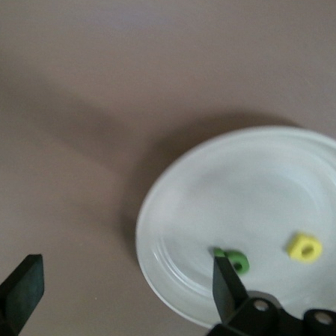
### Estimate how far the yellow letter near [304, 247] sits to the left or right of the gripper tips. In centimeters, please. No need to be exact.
It's 15 cm right.

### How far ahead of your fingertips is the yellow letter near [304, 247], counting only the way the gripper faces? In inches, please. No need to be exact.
3 in or so.

